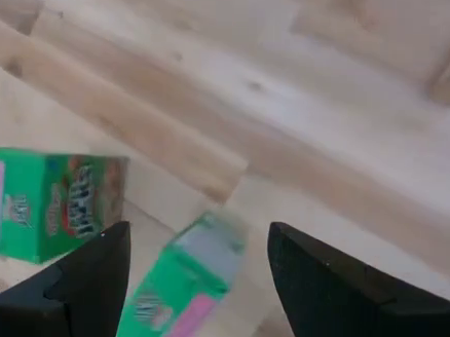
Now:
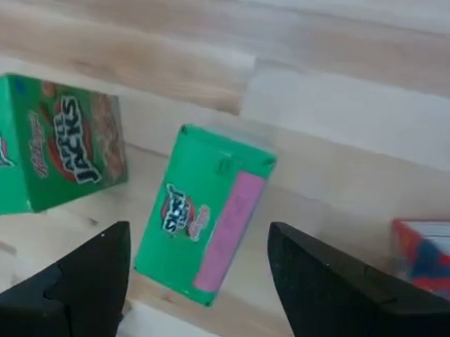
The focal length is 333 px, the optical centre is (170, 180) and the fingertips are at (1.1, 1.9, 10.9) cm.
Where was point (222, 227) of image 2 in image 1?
[177, 326]
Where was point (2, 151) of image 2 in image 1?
[25, 213]
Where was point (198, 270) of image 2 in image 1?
out of view
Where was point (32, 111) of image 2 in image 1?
[55, 184]
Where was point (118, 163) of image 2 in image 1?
[114, 217]
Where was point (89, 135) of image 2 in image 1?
[96, 197]
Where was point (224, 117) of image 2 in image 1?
[211, 203]
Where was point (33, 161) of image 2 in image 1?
[47, 224]
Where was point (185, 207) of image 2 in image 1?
[156, 303]
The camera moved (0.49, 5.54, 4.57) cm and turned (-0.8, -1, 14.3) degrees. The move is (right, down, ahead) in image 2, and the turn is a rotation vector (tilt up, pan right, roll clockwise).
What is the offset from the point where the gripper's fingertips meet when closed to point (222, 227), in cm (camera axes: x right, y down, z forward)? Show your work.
Match in image 1: (177, 326)
Lens distortion: small
Corrected for the turn = (177, 326) rotated by (0.8, 1, -14.3) degrees = (218, 314)
Shift in y = 314 - 227 = 87 px
Pixels from centre = 314 - 180 = 134 px
Depth = (focal length · move down - pixels from centre · move ahead) / shift = (333 · 5.54 - 134 · 4.57) / 87 = (1844.82 - 612.38) / 87 = 1232.44 / 87 = 14.2 cm
Right of the camera = (x - centre x) · depth / focal length = (222 - 170) · 14.2 / 333 = 2.2 cm
Down from the camera = (y - centre y) · depth / focal length = (227 - 180) · 14.2 / 333 = 2.0 cm
Offset = (right, down, depth) - fingertips = (2.2, 2.0, 14.2) - (1.1, 1.9, 10.9) = (1.1, 0.1, 3.3) cm
Between the fingers? no
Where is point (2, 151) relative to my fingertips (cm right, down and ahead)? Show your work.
Match in image 1: (25, 213)
Lens distortion: small
Corrected for the turn = (25, 213) rotated by (0.8, 1, -14.3) degrees = (44, 242)
Shift in y = 242 - 151 = 91 px
Pixels from centre = 242 - 180 = 62 px
Depth = (focal length · move down - pixels from centre · move ahead) / shift = (333 · 5.54 - 62 · 4.57) / 91 = (1844.82 - 283.34) / 91 = 1561.48 / 91 = 17.2 cm
Right of the camera = (x - centre x) · depth / focal length = (2 - 170) · 17.2 / 333 = -8.7 cm
Down from the camera = (y - centre y) · depth / focal length = (151 - 180) · 17.2 / 333 = -1.5 cm
Offset = (right, down, depth) - fingertips = (-8.7, -1.5, 17.2) - (1.1, 1.9, 10.9) = (-9.8, -3.4, 6.3) cm
Between the fingers? no
